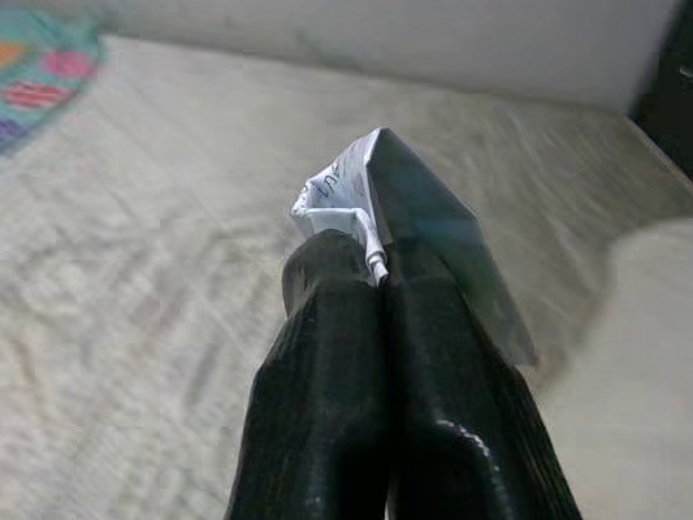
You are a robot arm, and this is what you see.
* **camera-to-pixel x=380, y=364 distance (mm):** 63
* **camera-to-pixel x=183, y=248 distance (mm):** 682
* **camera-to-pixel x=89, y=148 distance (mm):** 845
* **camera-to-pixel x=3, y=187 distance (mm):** 732
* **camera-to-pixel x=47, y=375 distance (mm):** 505
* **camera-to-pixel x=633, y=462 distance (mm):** 394
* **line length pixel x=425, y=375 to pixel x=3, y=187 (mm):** 845
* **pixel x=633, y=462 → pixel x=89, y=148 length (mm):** 843
